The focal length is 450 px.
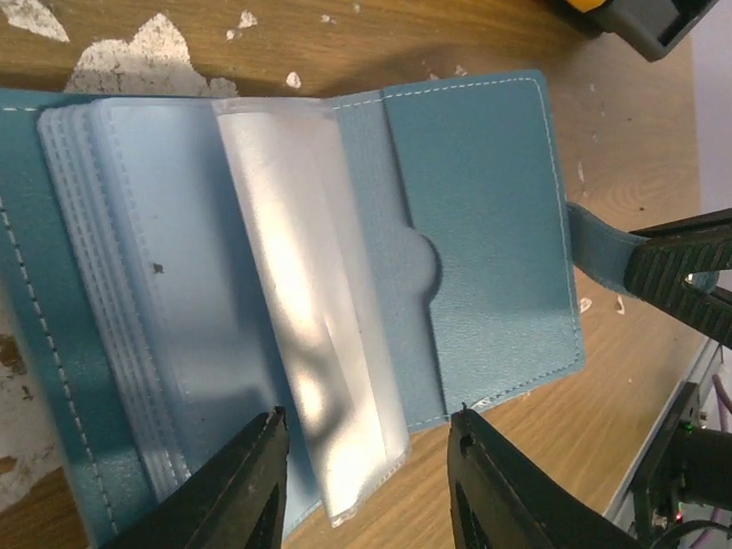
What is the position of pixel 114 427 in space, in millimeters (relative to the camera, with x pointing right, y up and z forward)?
(-47, -28, 83)

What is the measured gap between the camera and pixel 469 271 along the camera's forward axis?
135 millimetres

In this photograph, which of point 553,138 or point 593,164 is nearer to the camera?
point 553,138

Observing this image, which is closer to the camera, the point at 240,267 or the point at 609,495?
the point at 240,267

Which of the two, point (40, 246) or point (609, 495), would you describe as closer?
point (40, 246)

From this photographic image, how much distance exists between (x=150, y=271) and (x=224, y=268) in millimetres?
14

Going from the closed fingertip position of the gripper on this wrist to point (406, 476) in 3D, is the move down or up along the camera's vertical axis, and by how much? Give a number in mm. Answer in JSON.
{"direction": "down", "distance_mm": 33}

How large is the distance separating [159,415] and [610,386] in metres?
0.299

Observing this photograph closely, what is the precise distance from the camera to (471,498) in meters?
0.082

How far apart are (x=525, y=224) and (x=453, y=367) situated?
1.99 inches

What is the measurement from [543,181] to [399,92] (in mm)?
55

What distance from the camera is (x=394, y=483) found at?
0.149m

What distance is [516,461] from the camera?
68 mm

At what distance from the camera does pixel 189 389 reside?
0.086 meters

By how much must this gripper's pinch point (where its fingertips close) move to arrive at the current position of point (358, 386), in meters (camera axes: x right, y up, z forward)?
(-0.002, 0.008, 0.015)

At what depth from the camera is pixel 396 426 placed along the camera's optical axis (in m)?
0.121

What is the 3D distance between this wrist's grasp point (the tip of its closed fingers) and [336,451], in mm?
13

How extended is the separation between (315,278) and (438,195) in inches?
2.00

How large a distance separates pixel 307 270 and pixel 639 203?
13.78 inches

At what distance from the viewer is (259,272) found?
0.092m

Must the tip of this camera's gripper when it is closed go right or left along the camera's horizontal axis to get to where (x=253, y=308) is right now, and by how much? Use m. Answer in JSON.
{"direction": "left", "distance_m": 0.024}

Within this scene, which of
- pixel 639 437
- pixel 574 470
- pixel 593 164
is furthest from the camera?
pixel 639 437

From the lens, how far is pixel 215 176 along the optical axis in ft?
0.300

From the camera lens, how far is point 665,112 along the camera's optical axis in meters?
0.419

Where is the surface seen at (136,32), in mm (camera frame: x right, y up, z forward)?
(-49, 53, 95)

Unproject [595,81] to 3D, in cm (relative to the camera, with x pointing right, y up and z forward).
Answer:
(14.9, 12.8, 28.7)

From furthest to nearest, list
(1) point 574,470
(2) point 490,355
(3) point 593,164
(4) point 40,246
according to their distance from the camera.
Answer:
(3) point 593,164
(1) point 574,470
(2) point 490,355
(4) point 40,246
